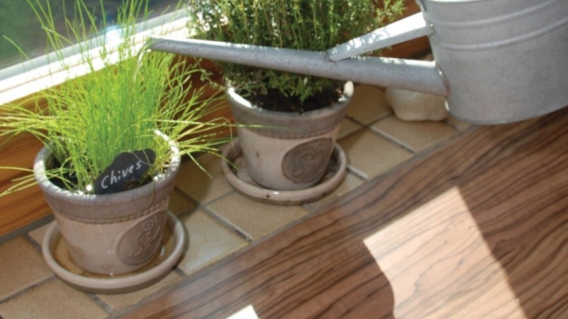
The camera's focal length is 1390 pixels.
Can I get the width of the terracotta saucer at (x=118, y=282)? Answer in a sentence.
It's about 0.12 metres across.
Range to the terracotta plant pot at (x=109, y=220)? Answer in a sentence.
That's 1.25 metres.
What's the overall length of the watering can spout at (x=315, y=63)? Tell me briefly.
0.26 metres, roughly.
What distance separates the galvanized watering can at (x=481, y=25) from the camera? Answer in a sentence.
The camera is 1.07 metres from the galvanized watering can at (x=481, y=25).
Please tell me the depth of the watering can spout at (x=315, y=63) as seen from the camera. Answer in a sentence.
I'd estimate 1.20 metres.
